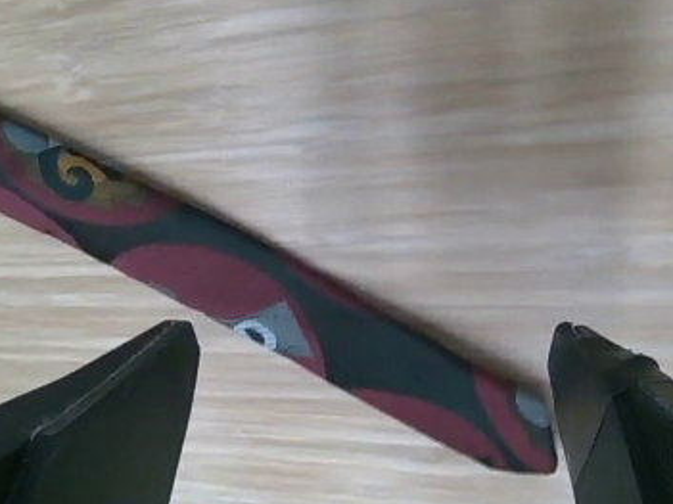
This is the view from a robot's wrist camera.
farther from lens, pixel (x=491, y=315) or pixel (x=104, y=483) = Pixel (x=491, y=315)
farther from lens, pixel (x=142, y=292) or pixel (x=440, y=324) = Pixel (x=142, y=292)
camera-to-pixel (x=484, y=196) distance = 188 millimeters
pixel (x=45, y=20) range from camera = 208 millimeters
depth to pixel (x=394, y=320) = 213 millimeters
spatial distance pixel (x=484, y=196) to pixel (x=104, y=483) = 117 millimeters
